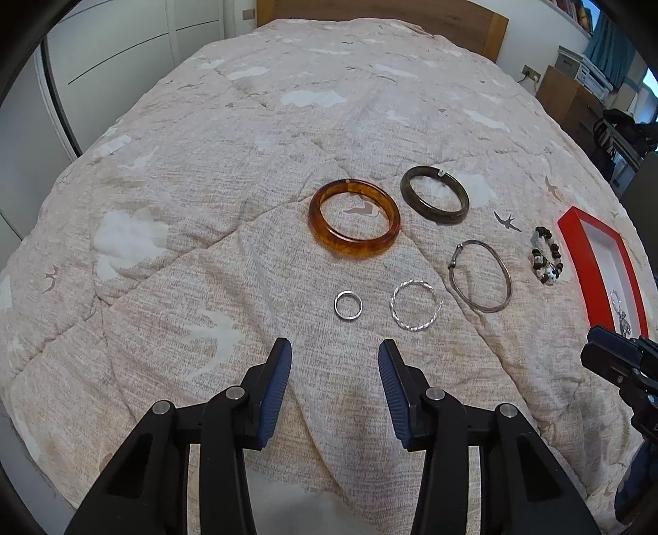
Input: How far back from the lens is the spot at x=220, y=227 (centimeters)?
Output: 18.8 cm
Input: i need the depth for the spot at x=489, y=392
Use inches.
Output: 6.1 in
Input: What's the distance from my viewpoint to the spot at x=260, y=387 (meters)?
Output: 0.083 m
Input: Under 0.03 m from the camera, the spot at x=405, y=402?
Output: No
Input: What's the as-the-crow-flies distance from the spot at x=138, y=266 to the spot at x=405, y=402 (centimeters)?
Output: 21.9 cm
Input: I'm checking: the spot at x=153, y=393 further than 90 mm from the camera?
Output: Yes
